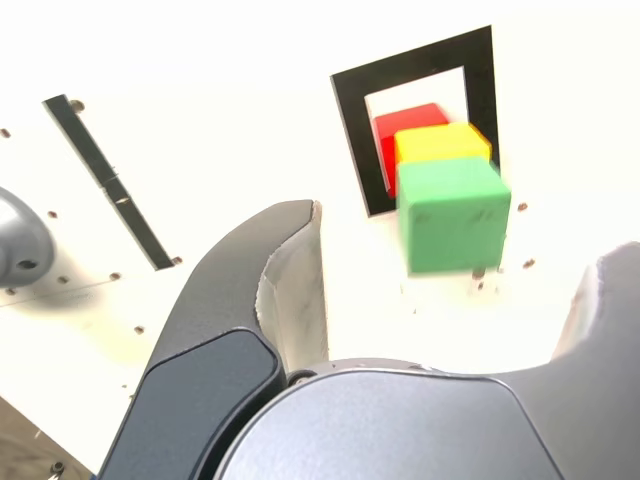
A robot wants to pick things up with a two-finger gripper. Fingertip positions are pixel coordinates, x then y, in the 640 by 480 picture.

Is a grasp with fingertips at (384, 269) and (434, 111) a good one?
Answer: Yes

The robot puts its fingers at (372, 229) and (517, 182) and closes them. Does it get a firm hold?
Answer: Yes

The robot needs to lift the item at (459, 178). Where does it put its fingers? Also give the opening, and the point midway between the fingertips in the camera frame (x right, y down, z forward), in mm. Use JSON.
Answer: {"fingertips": [[359, 219], [528, 176]], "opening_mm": 80, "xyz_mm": [59, -20, 186]}

